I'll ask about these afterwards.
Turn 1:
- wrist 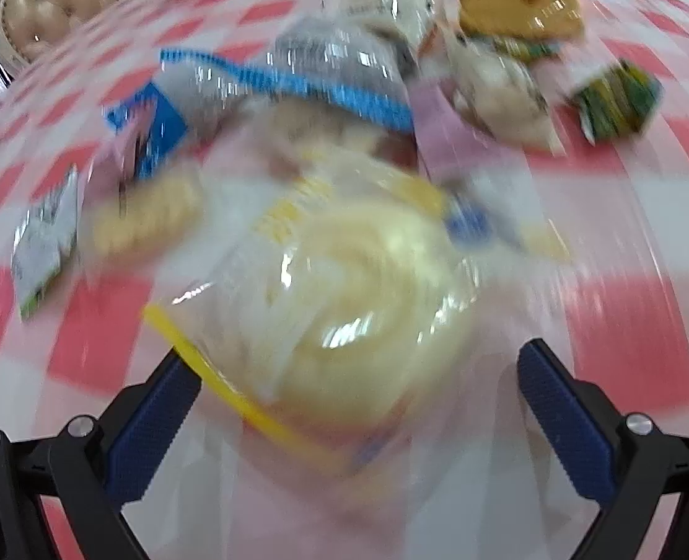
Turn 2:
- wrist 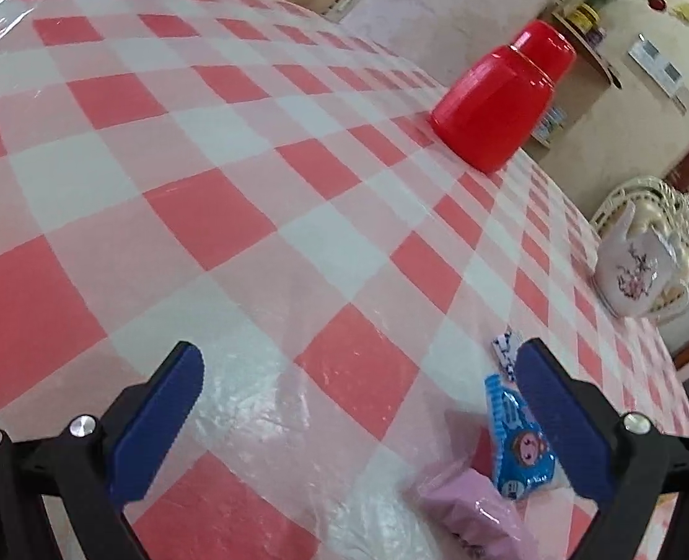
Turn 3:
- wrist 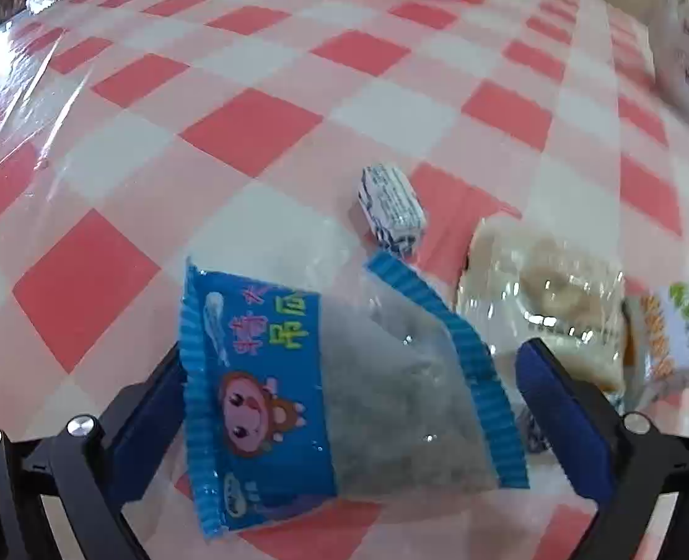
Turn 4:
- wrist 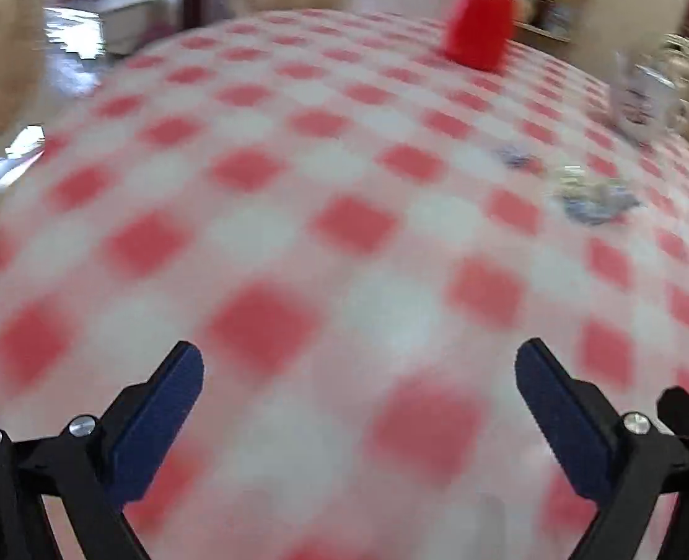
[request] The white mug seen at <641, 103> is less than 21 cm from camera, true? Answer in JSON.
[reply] {"answer": false}
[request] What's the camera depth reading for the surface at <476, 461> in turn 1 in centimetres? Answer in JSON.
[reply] {"answer_cm": 10.3}
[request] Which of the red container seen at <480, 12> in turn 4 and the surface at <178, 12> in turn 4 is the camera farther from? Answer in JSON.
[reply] {"answer": "surface at <178, 12> in turn 4"}
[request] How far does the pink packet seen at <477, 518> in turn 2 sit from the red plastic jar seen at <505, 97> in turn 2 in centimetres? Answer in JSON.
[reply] {"answer_cm": 48.1}
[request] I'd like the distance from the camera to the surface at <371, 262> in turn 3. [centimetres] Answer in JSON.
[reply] {"answer_cm": 9.4}
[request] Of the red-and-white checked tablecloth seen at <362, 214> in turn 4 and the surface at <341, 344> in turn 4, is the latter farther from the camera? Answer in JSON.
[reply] {"answer": false}
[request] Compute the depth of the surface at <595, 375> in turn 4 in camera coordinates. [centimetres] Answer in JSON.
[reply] {"answer_cm": 22.8}
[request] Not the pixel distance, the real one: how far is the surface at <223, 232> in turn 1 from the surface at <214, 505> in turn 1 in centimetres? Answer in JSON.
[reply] {"answer_cm": 11.3}
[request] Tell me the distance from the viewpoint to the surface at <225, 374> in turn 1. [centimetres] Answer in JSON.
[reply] {"answer_cm": 9.9}
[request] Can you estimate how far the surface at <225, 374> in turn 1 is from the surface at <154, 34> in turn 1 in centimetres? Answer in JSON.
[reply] {"answer_cm": 45.4}
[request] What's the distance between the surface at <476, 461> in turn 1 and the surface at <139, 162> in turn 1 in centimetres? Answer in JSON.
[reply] {"answer_cm": 18.7}
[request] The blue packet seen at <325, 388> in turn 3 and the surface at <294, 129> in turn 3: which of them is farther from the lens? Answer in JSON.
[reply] {"answer": "surface at <294, 129> in turn 3"}
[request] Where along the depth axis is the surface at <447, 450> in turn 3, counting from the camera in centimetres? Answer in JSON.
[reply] {"answer_cm": 8.7}
